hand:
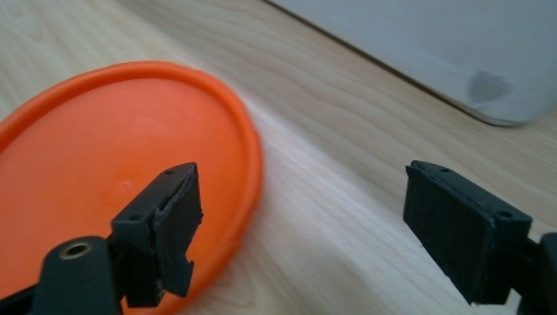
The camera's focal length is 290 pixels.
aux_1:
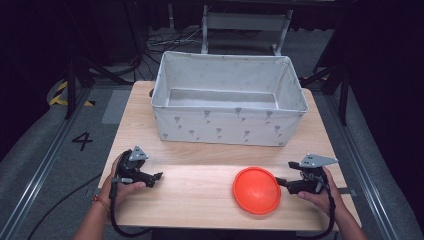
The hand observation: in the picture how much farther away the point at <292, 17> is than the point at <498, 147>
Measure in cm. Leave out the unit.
6.9
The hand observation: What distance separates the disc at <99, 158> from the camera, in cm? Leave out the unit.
16.5
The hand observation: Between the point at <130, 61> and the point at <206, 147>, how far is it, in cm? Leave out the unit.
10.5
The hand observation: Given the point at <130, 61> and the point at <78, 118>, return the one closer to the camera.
point at <78, 118>
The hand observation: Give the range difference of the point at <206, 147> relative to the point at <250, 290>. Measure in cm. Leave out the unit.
3.7
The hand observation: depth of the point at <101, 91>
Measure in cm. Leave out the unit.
18.9
